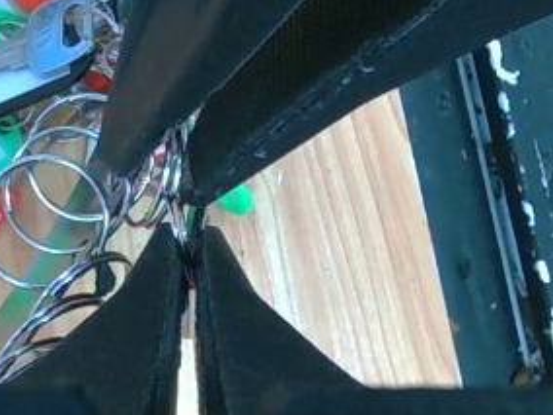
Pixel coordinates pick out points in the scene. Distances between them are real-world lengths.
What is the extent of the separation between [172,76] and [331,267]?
16.0cm

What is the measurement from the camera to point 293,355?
89mm

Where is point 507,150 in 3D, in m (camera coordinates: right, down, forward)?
(0.078, -0.020, 0.296)

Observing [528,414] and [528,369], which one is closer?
[528,414]

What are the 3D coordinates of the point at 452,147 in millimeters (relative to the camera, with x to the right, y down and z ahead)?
(60, -21, 298)

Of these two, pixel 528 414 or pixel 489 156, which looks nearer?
pixel 528 414

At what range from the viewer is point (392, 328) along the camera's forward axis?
277mm

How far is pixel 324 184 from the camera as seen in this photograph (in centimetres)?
26.9

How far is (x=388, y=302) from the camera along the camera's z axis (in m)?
0.277

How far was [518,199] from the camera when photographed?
29.6 cm

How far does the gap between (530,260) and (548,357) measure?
0.112 feet

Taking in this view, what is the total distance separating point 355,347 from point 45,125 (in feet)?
0.388

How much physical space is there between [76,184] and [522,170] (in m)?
0.152

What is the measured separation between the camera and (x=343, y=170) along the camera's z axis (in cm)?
27.2

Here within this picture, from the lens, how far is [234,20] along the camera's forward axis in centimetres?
10.5

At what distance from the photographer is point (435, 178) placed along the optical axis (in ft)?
0.964

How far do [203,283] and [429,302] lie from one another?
180 millimetres

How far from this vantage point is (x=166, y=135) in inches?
5.07

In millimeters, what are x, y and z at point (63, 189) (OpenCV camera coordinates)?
(-62, -5, 241)

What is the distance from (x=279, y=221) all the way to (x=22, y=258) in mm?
79
